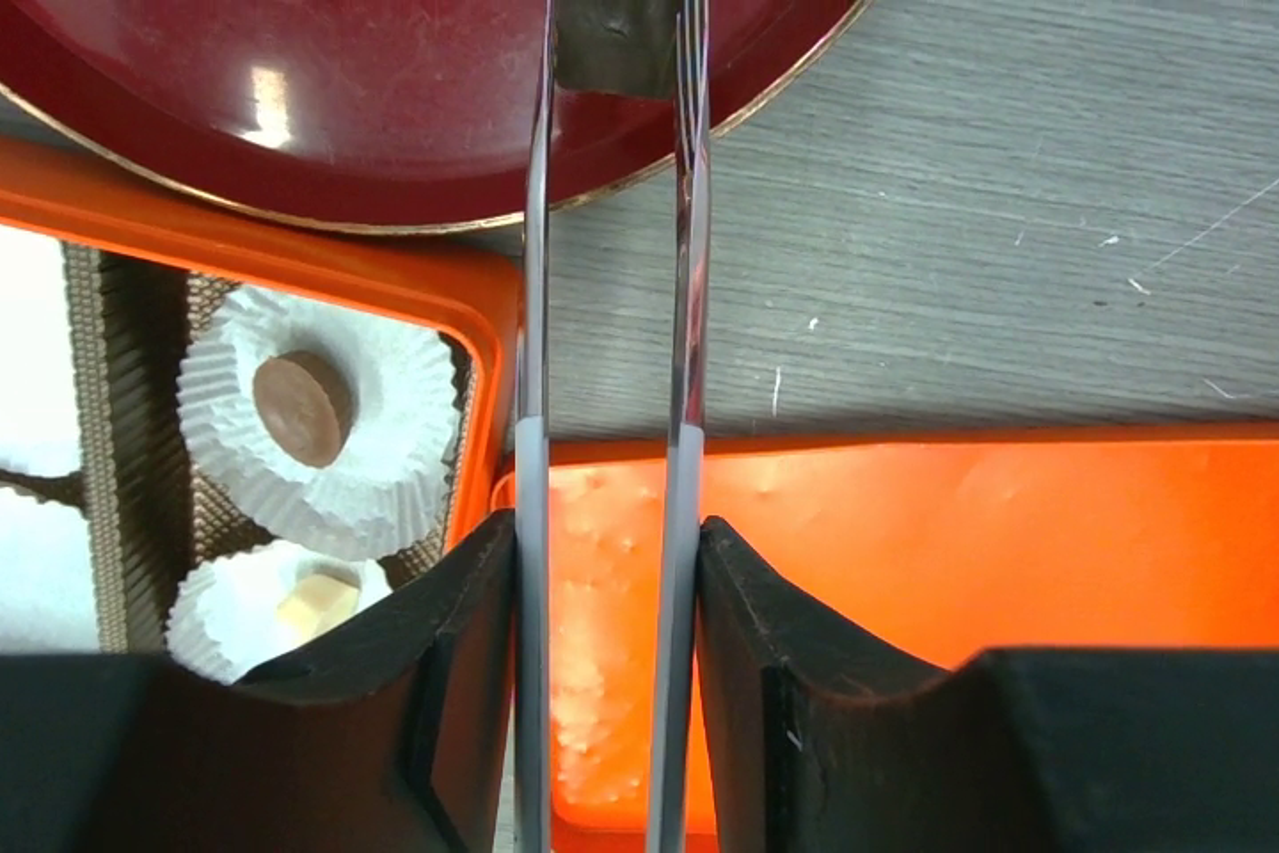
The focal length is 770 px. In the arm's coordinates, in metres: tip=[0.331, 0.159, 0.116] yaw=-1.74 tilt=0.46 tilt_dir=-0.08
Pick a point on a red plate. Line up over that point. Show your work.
Red plate: pixel (327, 114)
Where the gripper would land: (622, 360)
Offset right in the picture ≈ -0.080 m
Offset up in the picture ≈ 0.073 m
Picture right, in the arm's axes = (cos(yaw), sin(yaw)) = (cos(-1.74), sin(-1.74)) = (-0.168, -0.986)
Picture up, in the arm's axes = (-sin(yaw), cos(yaw)) = (0.986, -0.168)
Move = offset right · picture right + offset up · picture up = -0.080 · (-0.168, -0.986) + 0.073 · (0.986, -0.168) = (0.085, 0.067) m
Goal = tip + move = (0.331, 0.159) + (0.085, 0.067) = (0.416, 0.226) m
Distance to move = √(0.085² + 0.067²) = 0.108 m
Already lined up (within 0.02 m)? 0.108 ≥ 0.02, so no
